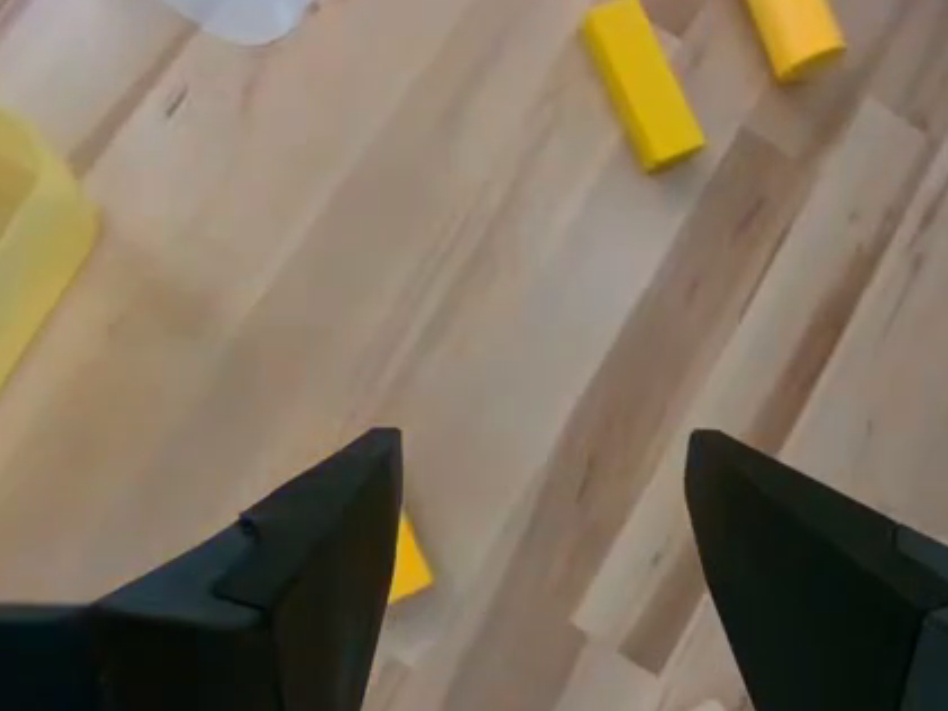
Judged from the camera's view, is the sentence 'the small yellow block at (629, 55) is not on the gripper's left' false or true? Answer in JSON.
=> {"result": "true"}
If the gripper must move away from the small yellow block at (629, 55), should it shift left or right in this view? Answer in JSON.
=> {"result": "left"}
